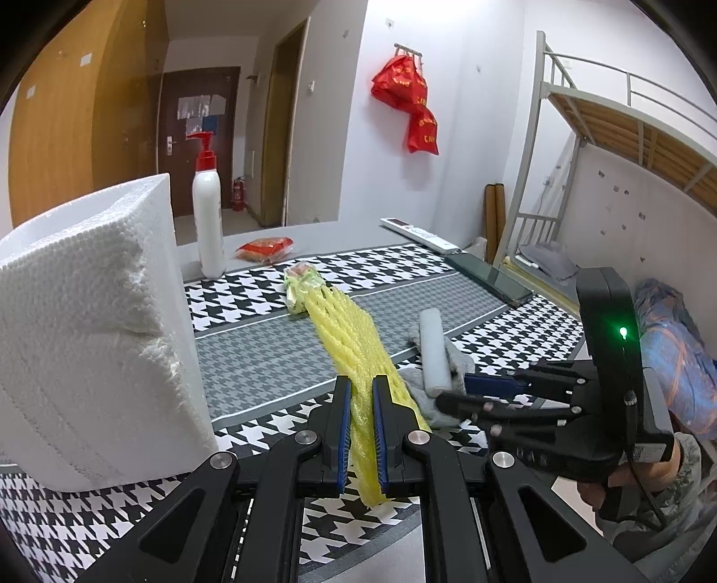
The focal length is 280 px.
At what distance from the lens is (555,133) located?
1442 mm

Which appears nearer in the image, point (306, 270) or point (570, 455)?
point (570, 455)

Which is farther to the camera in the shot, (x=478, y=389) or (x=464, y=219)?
(x=464, y=219)

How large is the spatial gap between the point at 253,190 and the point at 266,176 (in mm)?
504

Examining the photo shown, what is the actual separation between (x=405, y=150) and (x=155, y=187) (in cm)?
158.6

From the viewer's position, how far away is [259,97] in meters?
2.185

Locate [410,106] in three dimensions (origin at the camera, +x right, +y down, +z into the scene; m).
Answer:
(0.262, -1.087, 1.148)

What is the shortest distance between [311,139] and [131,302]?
1.797 m

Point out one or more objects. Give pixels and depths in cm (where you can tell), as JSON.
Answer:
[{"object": "white polystyrene block", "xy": [90, 323]}, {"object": "red packet", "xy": [265, 247], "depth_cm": 38.9}, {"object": "yellow foam net", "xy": [354, 354]}, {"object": "pump bottle", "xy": [209, 215], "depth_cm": 29.2}]

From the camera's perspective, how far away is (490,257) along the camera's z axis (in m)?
2.149

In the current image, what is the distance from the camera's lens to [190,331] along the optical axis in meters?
0.213

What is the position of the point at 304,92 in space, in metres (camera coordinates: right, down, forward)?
(-0.384, -1.500, 1.419)

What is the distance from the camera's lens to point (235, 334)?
258mm

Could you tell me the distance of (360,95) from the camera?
1068 mm

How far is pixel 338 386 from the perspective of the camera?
0.357 feet

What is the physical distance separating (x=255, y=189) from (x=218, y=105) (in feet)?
4.640

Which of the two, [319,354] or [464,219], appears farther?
[464,219]

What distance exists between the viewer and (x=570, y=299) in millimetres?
1101
